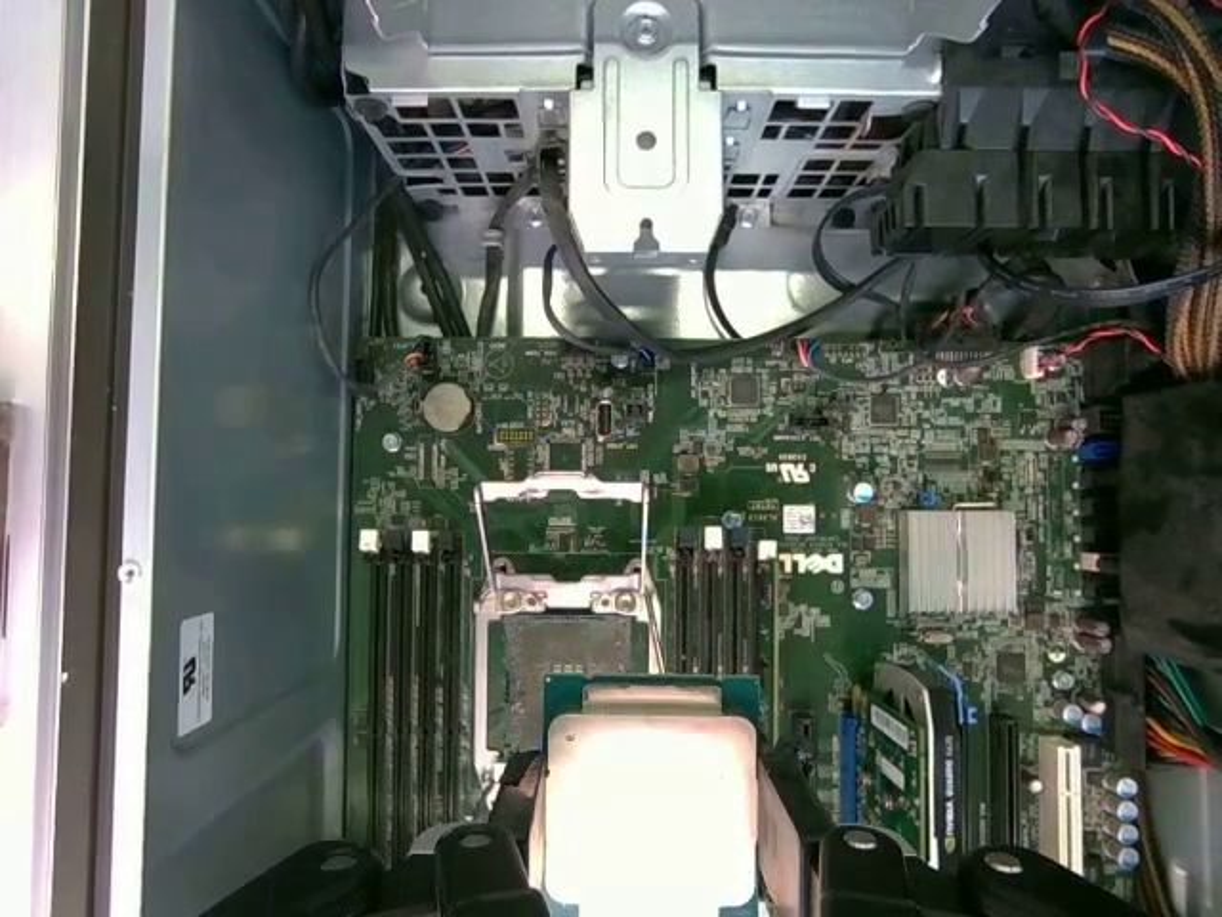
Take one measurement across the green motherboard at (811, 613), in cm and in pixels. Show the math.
Actual size ~ 29.8 cm
Edges: (351, 591), (1072, 627)
Size in the image = sqrt((1072 - 351)**2 + (627 - 591)**2) = 722 px
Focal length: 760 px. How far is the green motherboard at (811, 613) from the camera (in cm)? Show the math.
Depth = focal length * actual size / size in the image = 760 * 29.8 / 722 = 31.4 cm
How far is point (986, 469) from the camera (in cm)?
31.3
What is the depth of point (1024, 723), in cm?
30.9
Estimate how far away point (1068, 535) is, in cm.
31.2
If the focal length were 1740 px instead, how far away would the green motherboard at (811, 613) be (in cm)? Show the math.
Depth = focal length * actual size / size in the image = 1740 * 29.8 / 722 = 71.8 cm
